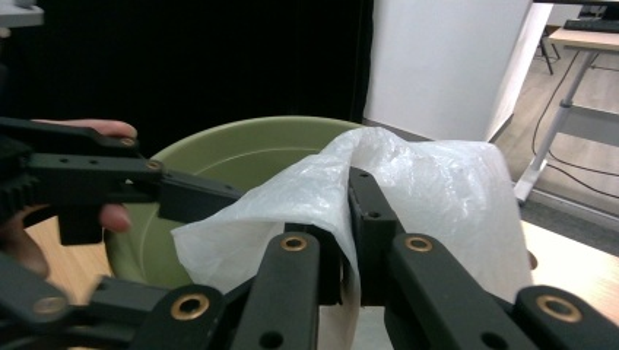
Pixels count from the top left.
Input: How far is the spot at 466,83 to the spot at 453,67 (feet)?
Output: about 0.3 feet
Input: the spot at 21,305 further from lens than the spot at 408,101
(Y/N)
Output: N
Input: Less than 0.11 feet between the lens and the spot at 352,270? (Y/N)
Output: N
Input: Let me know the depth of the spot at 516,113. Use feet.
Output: about 7.7 feet
